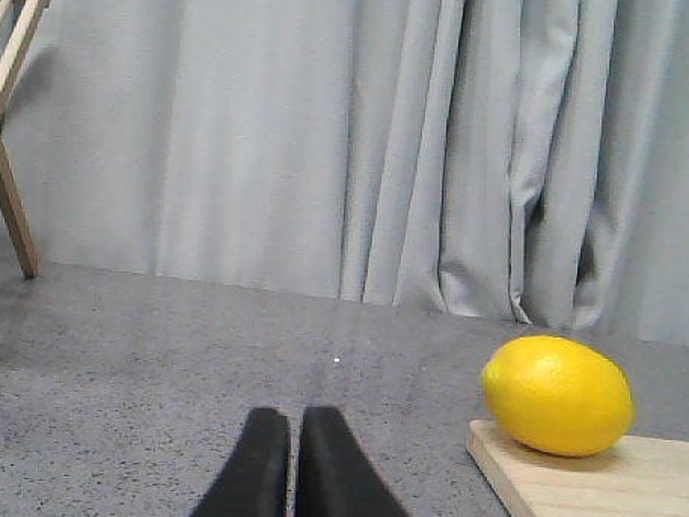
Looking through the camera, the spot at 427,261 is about 78.7cm away.
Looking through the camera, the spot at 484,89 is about 74.7cm away.
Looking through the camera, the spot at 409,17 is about 72.8cm away.
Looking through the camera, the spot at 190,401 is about 46.8cm away.
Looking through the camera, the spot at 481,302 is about 81.1cm away.
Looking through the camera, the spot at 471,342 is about 70.3cm away.
